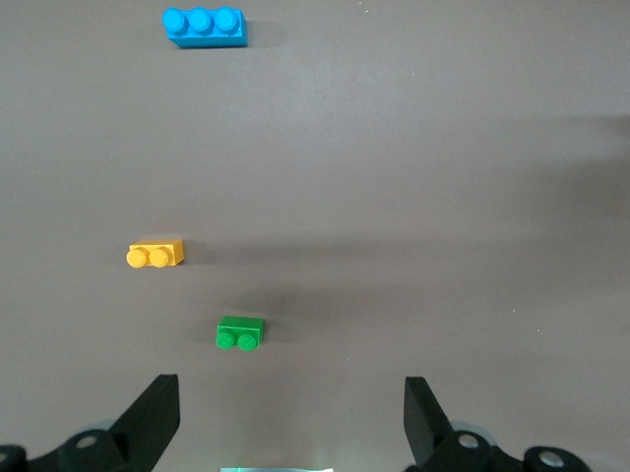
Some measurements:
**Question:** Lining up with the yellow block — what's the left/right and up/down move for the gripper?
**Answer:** 8.4 inches left and 0.5 inches up

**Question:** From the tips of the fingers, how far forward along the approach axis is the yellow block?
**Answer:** approx. 14.1 inches

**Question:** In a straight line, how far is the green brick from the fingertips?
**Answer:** approx. 16.2 inches

